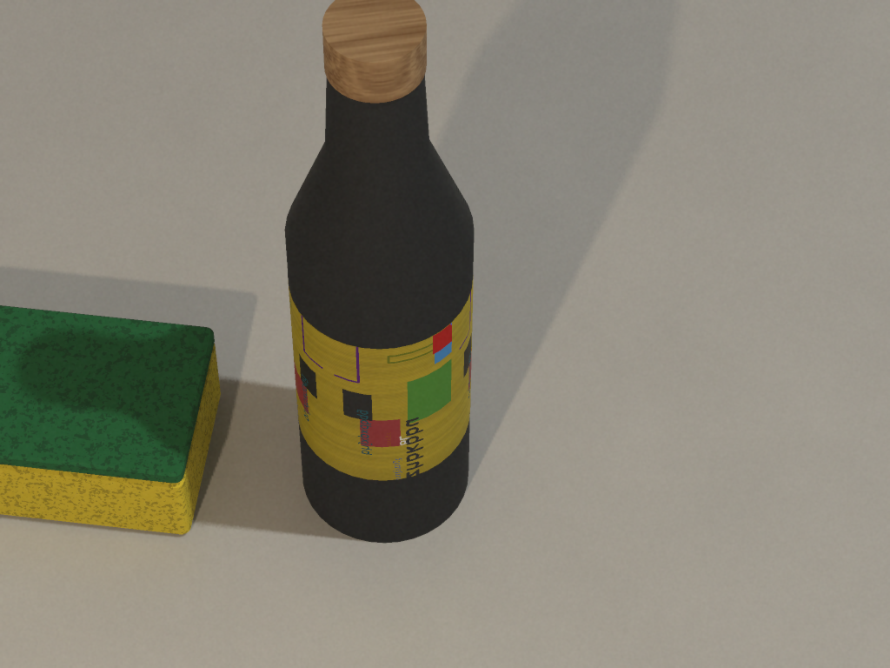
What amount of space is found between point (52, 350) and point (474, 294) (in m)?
0.166

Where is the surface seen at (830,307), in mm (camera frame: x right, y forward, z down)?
(146, 949, -10)

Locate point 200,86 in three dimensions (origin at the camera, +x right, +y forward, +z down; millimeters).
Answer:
(-99, 1015, -100)

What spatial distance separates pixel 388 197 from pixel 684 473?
203 mm

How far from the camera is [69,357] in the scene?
0.884m

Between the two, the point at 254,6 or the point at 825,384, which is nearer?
the point at 825,384

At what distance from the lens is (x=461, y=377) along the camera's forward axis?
83.3 centimetres

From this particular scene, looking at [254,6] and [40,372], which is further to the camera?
[254,6]

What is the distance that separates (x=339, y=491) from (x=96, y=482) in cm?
8.4

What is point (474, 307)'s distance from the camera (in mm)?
948

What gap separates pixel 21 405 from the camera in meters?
0.871

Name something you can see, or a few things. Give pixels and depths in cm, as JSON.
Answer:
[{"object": "bottle", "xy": [381, 290], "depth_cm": 77.2}]

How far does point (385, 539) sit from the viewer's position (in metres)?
0.883

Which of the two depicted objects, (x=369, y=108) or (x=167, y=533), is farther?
(x=167, y=533)

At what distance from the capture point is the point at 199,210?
0.976m

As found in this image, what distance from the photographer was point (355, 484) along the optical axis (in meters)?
0.858

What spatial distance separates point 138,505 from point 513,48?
0.272 metres

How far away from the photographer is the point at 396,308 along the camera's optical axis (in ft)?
2.549
